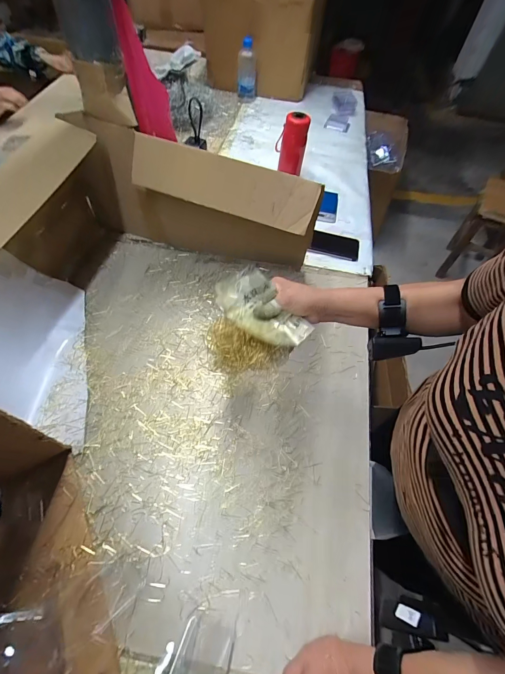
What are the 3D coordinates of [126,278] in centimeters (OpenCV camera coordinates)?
(-30.2, -14.1, 75.8)

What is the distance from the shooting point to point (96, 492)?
51.0 cm

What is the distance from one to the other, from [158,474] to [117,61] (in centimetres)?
74.0

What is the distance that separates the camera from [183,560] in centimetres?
47.1

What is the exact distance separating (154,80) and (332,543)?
954mm

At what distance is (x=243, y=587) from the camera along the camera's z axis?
457mm

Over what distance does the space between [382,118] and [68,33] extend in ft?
7.337

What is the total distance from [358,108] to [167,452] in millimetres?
1652

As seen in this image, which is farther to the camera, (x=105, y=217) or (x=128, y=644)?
(x=105, y=217)

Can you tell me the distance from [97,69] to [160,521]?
2.550 ft

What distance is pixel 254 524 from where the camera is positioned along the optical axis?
19.62 inches

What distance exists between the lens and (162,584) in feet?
1.497

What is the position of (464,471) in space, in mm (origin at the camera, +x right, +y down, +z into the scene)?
(179, 113, 266)

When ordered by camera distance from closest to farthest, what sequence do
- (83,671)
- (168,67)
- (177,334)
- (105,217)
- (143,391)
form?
1. (83,671)
2. (143,391)
3. (177,334)
4. (105,217)
5. (168,67)

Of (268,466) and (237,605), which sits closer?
(237,605)

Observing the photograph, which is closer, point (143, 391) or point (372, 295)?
point (372, 295)

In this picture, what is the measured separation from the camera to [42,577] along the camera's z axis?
0.437 m

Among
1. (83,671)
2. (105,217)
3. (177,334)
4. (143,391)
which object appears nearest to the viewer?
(83,671)

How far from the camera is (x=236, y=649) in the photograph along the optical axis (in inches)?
16.61

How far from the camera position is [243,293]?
45.5 centimetres

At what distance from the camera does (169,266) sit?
790mm

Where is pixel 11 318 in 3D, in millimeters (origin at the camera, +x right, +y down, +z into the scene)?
(-449, -34, 587)

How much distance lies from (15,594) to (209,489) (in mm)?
279
